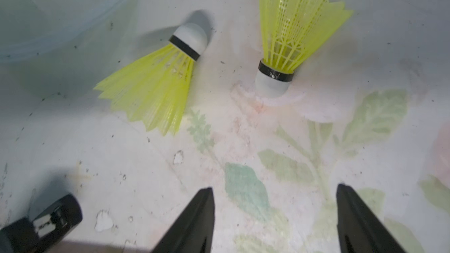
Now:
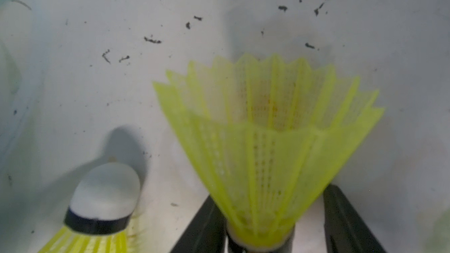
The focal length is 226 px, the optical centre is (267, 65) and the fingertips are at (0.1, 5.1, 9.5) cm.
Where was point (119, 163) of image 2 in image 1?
[200, 26]
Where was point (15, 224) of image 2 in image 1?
[107, 54]
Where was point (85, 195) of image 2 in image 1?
[184, 31]
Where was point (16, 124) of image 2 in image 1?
out of view
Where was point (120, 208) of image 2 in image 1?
[199, 47]
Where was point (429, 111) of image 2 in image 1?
[378, 41]
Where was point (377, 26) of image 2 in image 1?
out of view
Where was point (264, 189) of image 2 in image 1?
[296, 23]
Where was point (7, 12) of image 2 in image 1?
out of view
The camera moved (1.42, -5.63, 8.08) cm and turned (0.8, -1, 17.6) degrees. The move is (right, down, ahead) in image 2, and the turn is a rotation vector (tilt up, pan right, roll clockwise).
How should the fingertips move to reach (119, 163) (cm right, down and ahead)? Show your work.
Same point in image 1: (200, 26)
Lens distortion: small, but non-square pixels can throw off triangulation
Depth ~ 11.8 cm
Right of the camera ~ -7.8 cm
Down from the camera ~ 4.8 cm
Offset = (right, down, depth) - fingertips = (-7.8, 4.8, 11.8) - (0.1, 5.1, 9.5) = (-7.9, -0.3, 2.3) cm
Would closing now pinch that exact spot? no
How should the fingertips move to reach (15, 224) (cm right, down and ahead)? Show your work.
Same point in image 1: (107, 54)
Lens distortion: small, but non-square pixels can throw off triangulation
Depth ~ 14.8 cm
Right of the camera ~ -16.6 cm
Down from the camera ~ 9.7 cm
Offset = (right, down, depth) - fingertips = (-16.6, 9.7, 14.8) - (0.1, 5.1, 9.5) = (-16.7, 4.6, 5.3) cm
Would closing now pinch that exact spot? no
